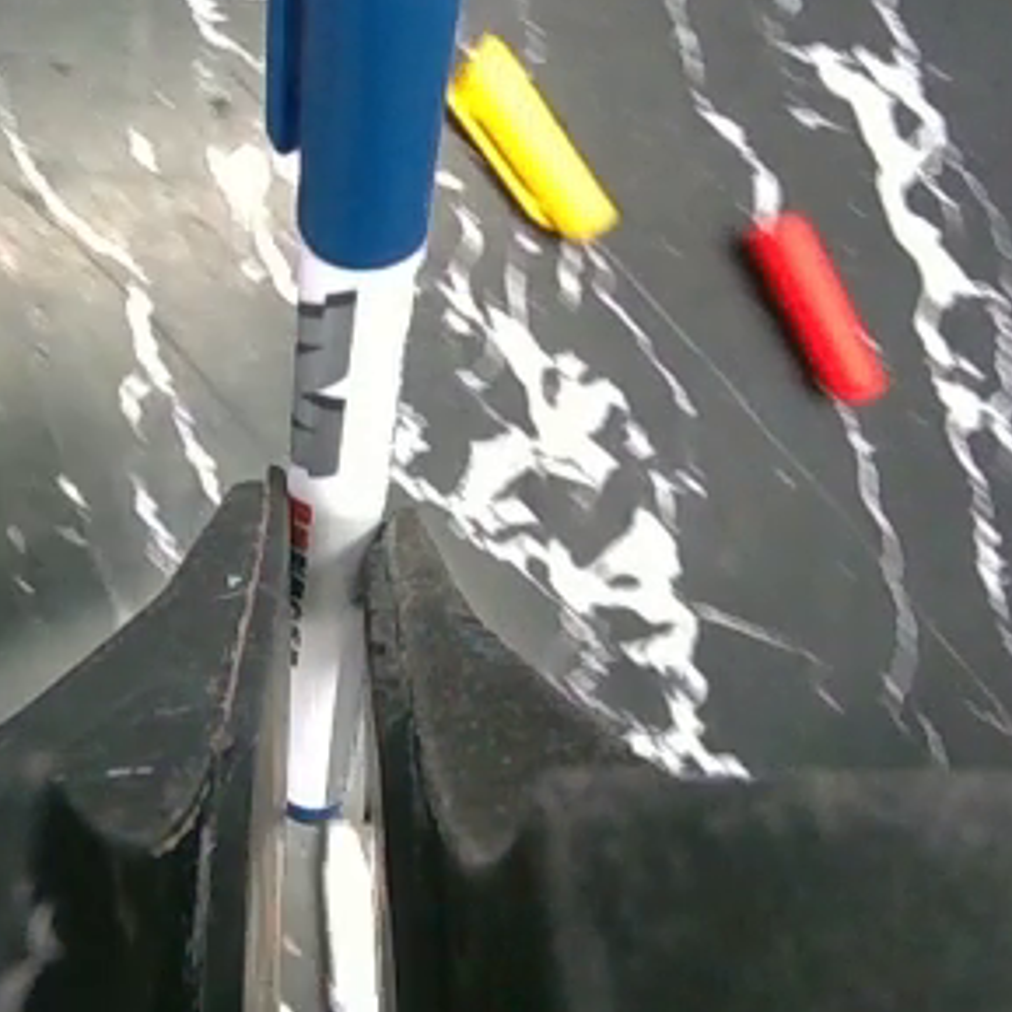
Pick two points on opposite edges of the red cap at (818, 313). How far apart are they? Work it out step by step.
Actual size ≈ 4.5 cm
Opposite edges: (767, 217), (866, 403)
Apparent size = √((866 - 767)² + (403 - 217)²) = 211 px
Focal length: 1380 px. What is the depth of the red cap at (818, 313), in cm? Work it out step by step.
Depth = focal length × actual size / apparent size = 1380 × 4.5 / 211 = 29.4 cm
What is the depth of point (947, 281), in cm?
30.8
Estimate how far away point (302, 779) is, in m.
0.147
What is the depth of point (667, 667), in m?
0.282
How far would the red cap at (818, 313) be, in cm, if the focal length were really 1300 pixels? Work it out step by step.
Depth = focal length × actual size / apparent size = 1300 × 4.5 / 211 = 27.7 cm
